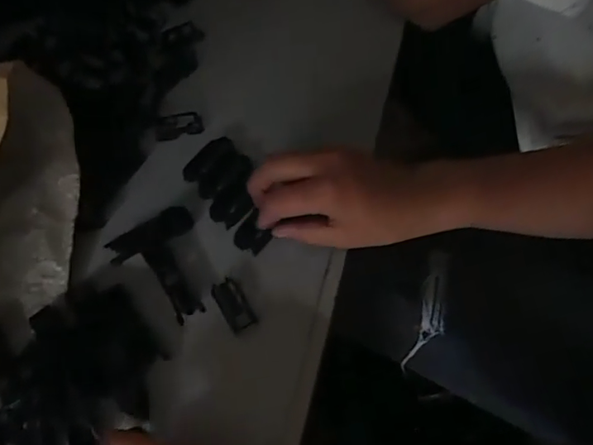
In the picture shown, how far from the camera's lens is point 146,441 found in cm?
27.4

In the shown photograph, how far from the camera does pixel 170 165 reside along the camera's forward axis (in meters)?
0.436

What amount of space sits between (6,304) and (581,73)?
52.3 centimetres

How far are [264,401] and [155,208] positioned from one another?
176 millimetres

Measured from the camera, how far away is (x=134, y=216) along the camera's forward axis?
412 mm

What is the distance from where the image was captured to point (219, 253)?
0.389 meters

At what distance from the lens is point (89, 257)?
395 millimetres

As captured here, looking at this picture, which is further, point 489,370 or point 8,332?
point 489,370

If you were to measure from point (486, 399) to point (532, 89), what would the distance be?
1.030 ft

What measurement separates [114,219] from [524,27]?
0.419 m

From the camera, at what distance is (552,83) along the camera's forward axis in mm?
515

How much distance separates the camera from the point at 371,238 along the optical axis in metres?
0.359

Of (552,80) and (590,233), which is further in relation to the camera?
(552,80)

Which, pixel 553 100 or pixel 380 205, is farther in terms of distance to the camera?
pixel 553 100

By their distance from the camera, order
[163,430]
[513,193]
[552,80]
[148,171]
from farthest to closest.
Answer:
[552,80] → [148,171] → [513,193] → [163,430]

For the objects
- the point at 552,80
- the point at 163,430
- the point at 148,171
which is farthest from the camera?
the point at 552,80

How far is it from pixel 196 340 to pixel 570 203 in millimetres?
277

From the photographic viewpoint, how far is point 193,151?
439mm

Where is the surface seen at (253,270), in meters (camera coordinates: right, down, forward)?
(-0.032, 0.035, 0.382)

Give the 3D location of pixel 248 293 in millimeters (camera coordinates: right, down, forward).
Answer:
(-34, 51, 373)

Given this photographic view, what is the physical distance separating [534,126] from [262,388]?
1.361ft

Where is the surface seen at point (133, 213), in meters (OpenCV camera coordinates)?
(-0.129, -0.007, 0.412)

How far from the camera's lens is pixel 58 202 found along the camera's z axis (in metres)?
0.389
